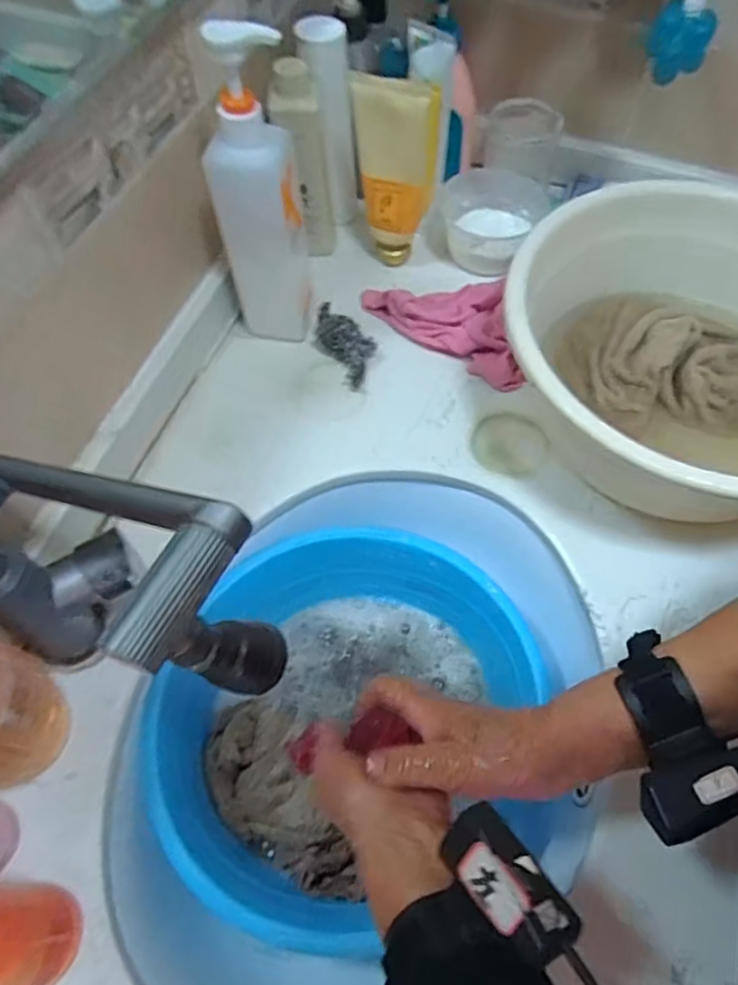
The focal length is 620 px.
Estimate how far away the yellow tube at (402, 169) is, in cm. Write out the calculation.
Edges: (396, 78), (396, 266)
Actual size: about 18.6 cm
Apparent size = 266 - 78 = 188 px
Depth = focal length * actual size / apparent size = 620 * 18.6 / 188 = 61.3 cm
